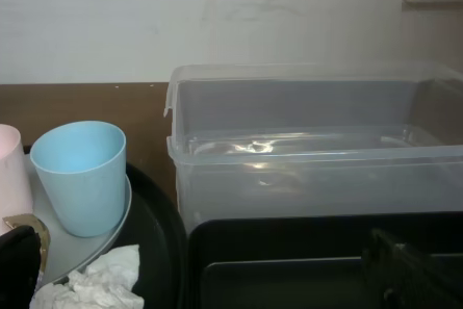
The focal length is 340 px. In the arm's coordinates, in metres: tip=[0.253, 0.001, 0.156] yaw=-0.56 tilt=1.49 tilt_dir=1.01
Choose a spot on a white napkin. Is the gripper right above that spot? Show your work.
White napkin: at (96, 289)
Spot straight below the gripper: below the image
Offset right in the image ~ -0.073 m
Offset up in the image ~ 0.078 m
Image right, in the arm's axes = (cos(yaw), sin(yaw)) = (cos(-0.56), sin(-0.56)) = (0.847, -0.531)
Image up, in the arm's axes = (-sin(yaw), cos(yaw)) = (0.531, 0.847)
Move = offset right * image right + offset up * image up = -0.073 * (0.847, -0.531) + 0.078 * (0.531, 0.847) = (-0.020, 0.105) m
Target = tip + move = (0.253, 0.001) + (-0.020, 0.105) = (0.233, 0.106) m
Distance to move = sqrt((-0.020)**2 + 0.105**2) = 0.107 m
Lined up (within 0.02 m)? 0.107 >= 0.02, so no
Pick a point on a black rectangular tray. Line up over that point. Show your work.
Black rectangular tray: at (279, 263)
Spot straight below the gripper: below the image
Offset right in the image ~ 0.065 m
Offset up in the image ~ 0.124 m
Image right, in the arm's axes = (cos(yaw), sin(yaw)) = (cos(-0.56), sin(-0.56)) = (0.847, -0.531)
Image up, in the arm's axes = (-sin(yaw), cos(yaw)) = (0.531, 0.847)
Move = offset right * image right + offset up * image up = 0.065 * (0.847, -0.531) + 0.124 * (0.531, 0.847) = (0.121, 0.071) m
Target = tip + move = (0.253, 0.001) + (0.121, 0.071) = (0.374, 0.072) m
Distance to move = sqrt(0.121**2 + 0.071**2) = 0.140 m
Already lined up (within 0.02 m)? 0.140 >= 0.02, so no
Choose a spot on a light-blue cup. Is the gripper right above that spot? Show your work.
Light-blue cup: at (78, 152)
Spot straight below the gripper: below the image
Offset right in the image ~ -0.116 m
Offset up in the image ~ 0.199 m
Image right, in the arm's axes = (cos(yaw), sin(yaw)) = (cos(-0.56), sin(-0.56)) = (0.847, -0.531)
Image up, in the arm's axes = (-sin(yaw), cos(yaw)) = (0.531, 0.847)
Move = offset right * image right + offset up * image up = -0.116 * (0.847, -0.531) + 0.199 * (0.531, 0.847) = (0.007, 0.230) m
Target = tip + move = (0.253, 0.001) + (0.007, 0.230) = (0.260, 0.231) m
Distance to move = sqrt(0.007**2 + 0.230**2) = 0.230 m
Lined up (within 0.02 m)? 0.230 >= 0.02, so no
